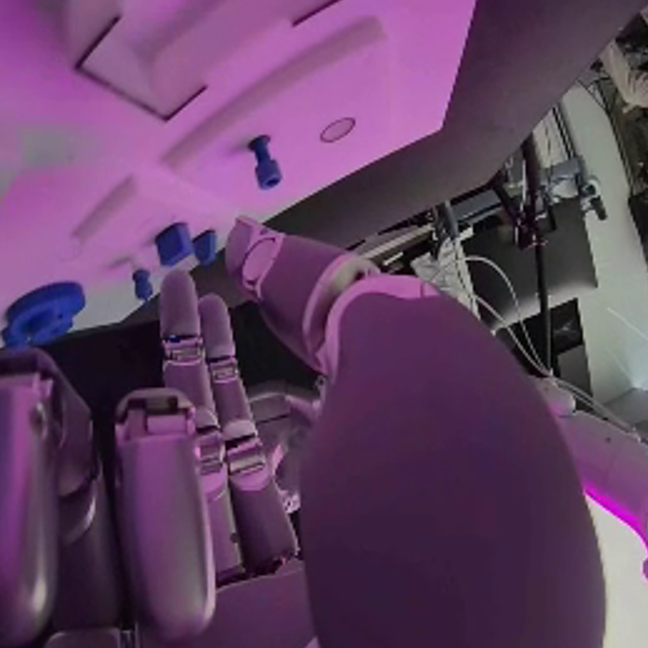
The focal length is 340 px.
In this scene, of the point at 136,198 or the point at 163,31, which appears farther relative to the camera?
the point at 136,198

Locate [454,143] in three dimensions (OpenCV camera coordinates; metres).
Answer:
(0.137, -0.154, 0.327)

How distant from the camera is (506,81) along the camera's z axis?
0.735 feet

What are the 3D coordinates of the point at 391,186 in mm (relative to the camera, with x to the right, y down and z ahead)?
(80, -132, 390)

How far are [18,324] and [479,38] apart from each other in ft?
1.070

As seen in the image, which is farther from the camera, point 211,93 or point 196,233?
point 196,233

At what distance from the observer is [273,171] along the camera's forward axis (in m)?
0.159

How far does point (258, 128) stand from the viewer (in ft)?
0.498

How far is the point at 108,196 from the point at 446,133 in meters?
0.285

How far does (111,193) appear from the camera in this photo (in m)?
0.144

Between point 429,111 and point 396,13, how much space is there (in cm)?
11.4

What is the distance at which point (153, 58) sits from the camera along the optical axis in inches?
2.90

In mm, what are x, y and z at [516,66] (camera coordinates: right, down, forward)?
(142, -156, 204)

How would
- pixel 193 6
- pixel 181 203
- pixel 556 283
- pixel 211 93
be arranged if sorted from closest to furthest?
pixel 193 6, pixel 211 93, pixel 181 203, pixel 556 283

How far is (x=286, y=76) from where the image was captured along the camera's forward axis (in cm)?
13.0

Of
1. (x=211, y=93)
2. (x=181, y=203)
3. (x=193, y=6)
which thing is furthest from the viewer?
(x=181, y=203)

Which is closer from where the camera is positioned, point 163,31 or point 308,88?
point 163,31

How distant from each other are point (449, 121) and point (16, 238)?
0.314m

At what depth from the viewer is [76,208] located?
0.136m

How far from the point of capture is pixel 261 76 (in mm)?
127

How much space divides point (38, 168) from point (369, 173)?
0.277m

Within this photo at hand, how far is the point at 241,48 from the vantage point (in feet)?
0.293

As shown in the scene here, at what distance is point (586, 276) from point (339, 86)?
156.3 cm
